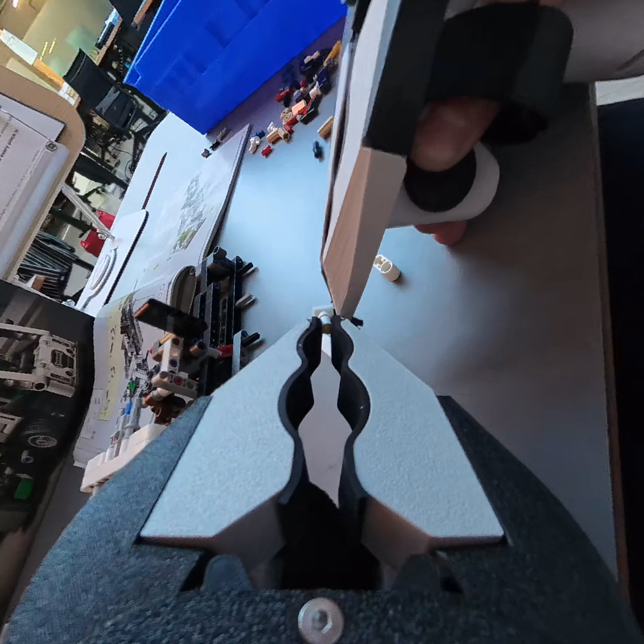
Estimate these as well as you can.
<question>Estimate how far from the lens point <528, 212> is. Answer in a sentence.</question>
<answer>The distance between the lens and point <528, 212> is 6.4 in.</answer>
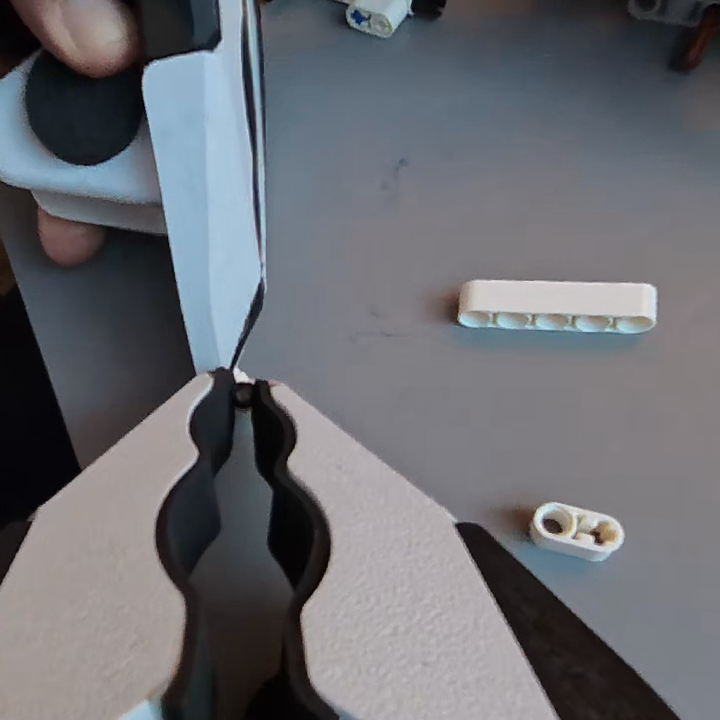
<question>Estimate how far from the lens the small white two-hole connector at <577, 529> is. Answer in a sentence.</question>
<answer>The distance between the lens and the small white two-hole connector at <577, 529> is 5.3 in.</answer>
